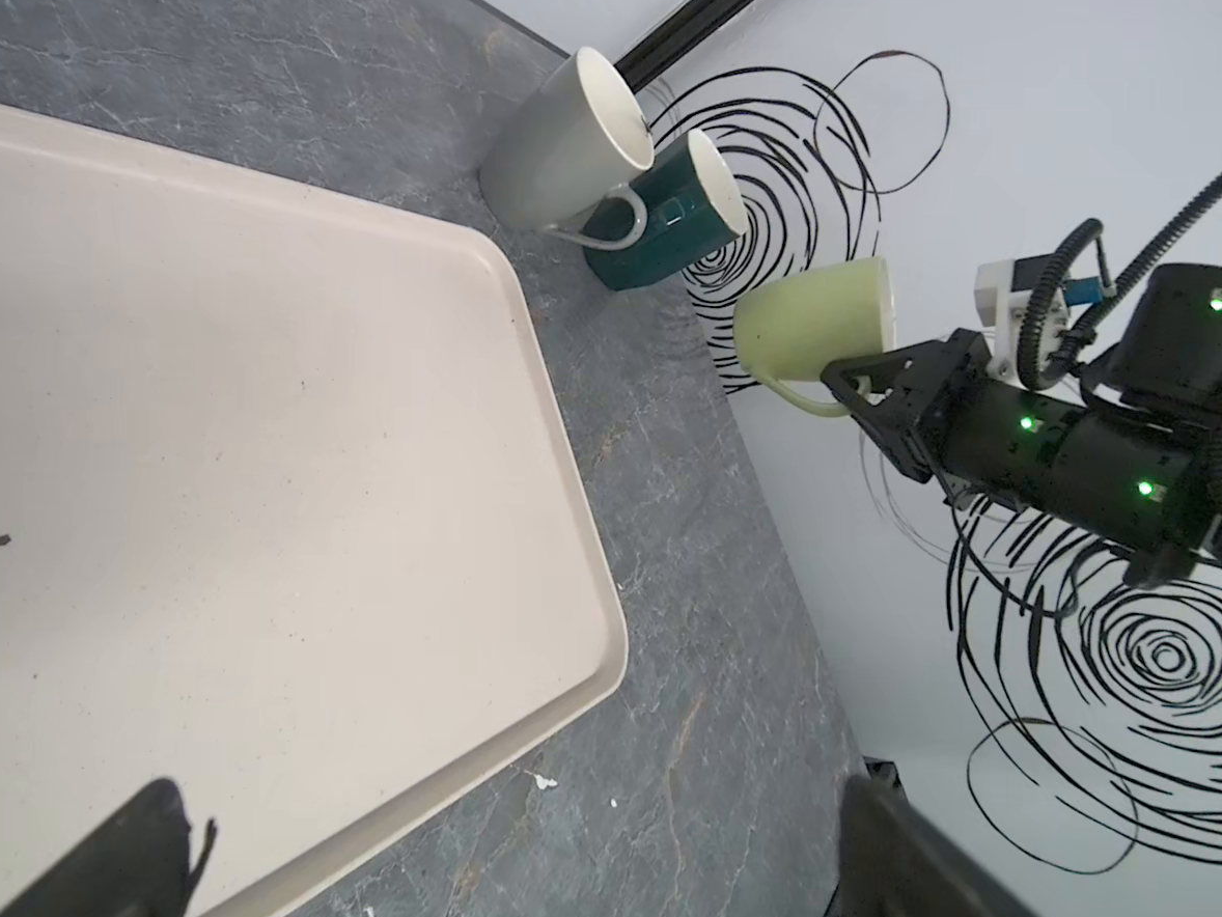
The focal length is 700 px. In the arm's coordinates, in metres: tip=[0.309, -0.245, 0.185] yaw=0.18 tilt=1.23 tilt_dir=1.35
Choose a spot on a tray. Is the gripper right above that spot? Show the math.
Tray: pixel (51, 460)
Spot straight below the gripper: (63, 853)
Offset right in the picture ≈ -0.037 m
Offset up in the picture ≈ 0.103 m
Picture right, in the arm's axes = (cos(yaw), sin(yaw)) = (cos(0.18), sin(0.18)) = (0.984, 0.179)
Picture up, in the arm's axes = (-sin(yaw), cos(yaw)) = (-0.179, 0.984)
Move = offset right × picture right + offset up × picture up = -0.037 × (0.984, 0.179) + 0.103 × (-0.179, 0.984) = (-0.055, 0.095) m
New position = tip + move = (0.309, -0.245) + (-0.055, 0.095) = (0.254, -0.150) m
Length of the move = √((-0.055)² + 0.095²) = 0.110 m
Lined up (within 0.02 m)? 0.110 ≥ 0.02, so no
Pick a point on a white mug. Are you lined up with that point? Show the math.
White mug: pixel (562, 161)
Spot straight below the gripper: (63, 853)
Offset right in the picture ≈ 0.152 m
Offset up in the picture ≈ 0.353 m
Picture right, in the arm's axes = (cos(yaw), sin(yaw)) = (cos(0.18), sin(0.18)) = (0.984, 0.179)
Picture up, in the arm's axes = (-sin(yaw), cos(yaw)) = (-0.179, 0.984)
Move = offset right × picture right + offset up × picture up = 0.152 × (0.984, 0.179) + 0.353 × (-0.179, 0.984) = (0.086, 0.375) m
New position = tip + move = (0.309, -0.245) + (0.086, 0.375) = (0.395, 0.130) m
Length of the move = √(0.086² + 0.375²) = 0.385 m
Lined up (within 0.02 m)? 0.385 ≥ 0.02, so no
